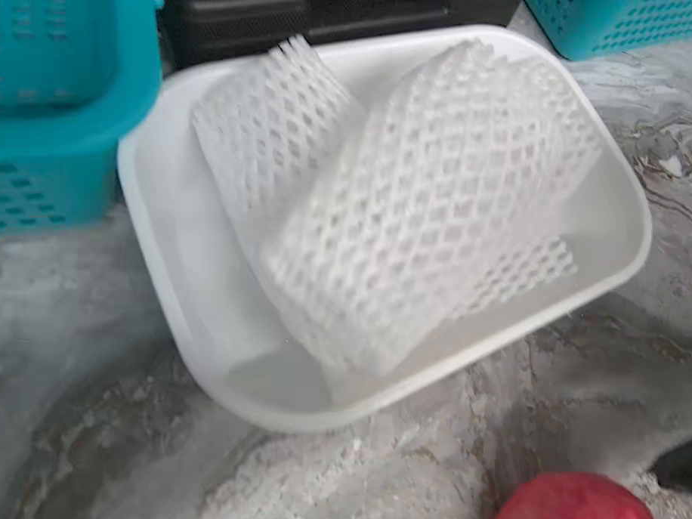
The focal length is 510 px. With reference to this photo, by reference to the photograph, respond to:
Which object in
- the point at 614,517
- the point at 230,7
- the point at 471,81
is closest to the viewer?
the point at 614,517

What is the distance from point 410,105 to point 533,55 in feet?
0.408

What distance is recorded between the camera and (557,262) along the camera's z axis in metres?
0.244

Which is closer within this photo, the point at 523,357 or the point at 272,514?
the point at 272,514

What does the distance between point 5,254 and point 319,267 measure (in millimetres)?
155

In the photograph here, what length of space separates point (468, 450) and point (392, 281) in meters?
0.107

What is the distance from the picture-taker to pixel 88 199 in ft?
0.799

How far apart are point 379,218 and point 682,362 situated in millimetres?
231

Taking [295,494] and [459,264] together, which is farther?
[295,494]

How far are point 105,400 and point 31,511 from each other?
0.147 ft

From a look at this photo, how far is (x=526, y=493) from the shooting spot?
21.2 cm

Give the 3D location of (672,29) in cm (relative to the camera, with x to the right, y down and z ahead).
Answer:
(27.9, -18.6, 39.4)

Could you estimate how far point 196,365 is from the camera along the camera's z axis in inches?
7.56

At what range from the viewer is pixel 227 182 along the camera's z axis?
0.808 feet

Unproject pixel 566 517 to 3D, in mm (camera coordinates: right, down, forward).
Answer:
(88, 97, 186)

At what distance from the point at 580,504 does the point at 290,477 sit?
130 mm

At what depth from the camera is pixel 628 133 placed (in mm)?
369

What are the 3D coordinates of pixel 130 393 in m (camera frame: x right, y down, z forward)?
(-0.092, 0.057, 0.250)

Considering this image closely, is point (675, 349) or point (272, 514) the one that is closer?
point (272, 514)

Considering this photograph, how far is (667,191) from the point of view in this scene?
1.147 feet

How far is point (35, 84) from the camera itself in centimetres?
30.8

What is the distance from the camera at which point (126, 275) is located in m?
0.273

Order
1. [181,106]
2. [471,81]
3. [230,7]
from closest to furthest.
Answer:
[471,81] → [181,106] → [230,7]
